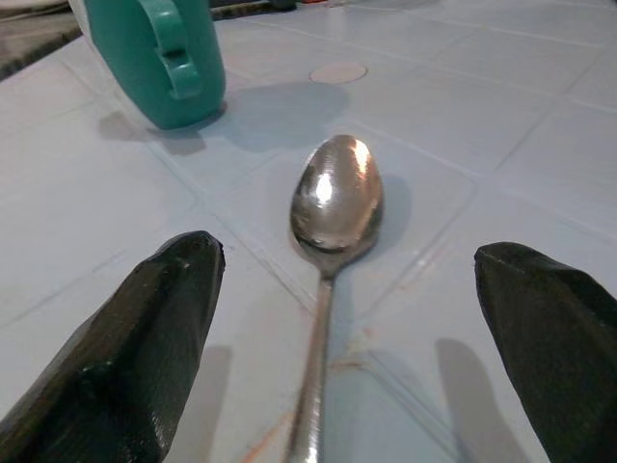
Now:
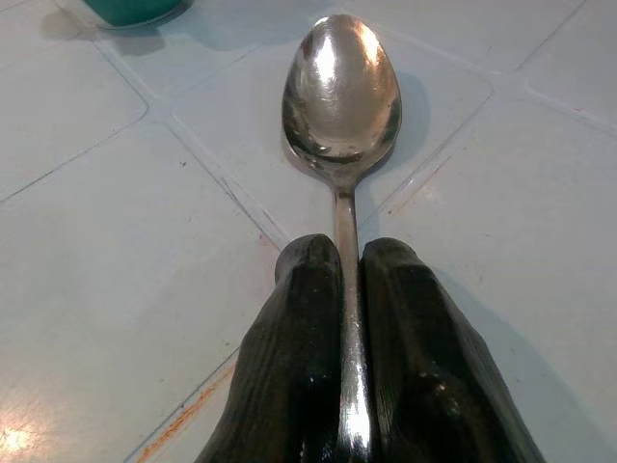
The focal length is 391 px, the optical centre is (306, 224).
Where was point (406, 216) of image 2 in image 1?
[416, 291]
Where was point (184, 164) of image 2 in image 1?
[232, 248]
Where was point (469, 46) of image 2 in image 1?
[455, 152]
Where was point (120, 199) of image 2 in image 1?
hidden
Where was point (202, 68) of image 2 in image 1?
[240, 166]
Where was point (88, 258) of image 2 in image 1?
hidden
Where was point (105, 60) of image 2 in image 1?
[156, 158]
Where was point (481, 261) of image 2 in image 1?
[477, 327]
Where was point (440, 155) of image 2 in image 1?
[439, 241]
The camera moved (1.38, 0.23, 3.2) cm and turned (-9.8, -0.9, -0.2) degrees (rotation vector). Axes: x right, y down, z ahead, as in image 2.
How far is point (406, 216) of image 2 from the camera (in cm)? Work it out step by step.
In image 1: (416, 291)
Lens distortion: small
Without the rotation = (416, 291) rotated by (9.8, 0.9, 0.2) degrees = (421, 224)
Disparity in x = 421 - 406 = 15 px
Pixels from centre = 421 - 306 = 115 px
Depth = (focal length * move right - pixels from centre * move ahead) / disparity = (391 * 1.38 - 115 * 3.2) / 15 = (539.58 - 368) / 15 = 171.58 / 15 = 11.4 cm
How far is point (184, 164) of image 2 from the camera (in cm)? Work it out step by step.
In image 1: (232, 248)
Lens distortion: small
Without the rotation = (232, 248) rotated by (9.8, 0.9, 0.2) degrees = (238, 181)
Disparity in x = 238 - 184 = 54 px
Pixels from centre = 238 - 306 = -68 px
Depth = (focal length * move right - pixels from centre * move ahead) / disparity = (391 * 1.38 - (-68) * 3.2) / 54 = (539.58 - (-217.6)) / 54 = 757.18 / 54 = 14.0 cm
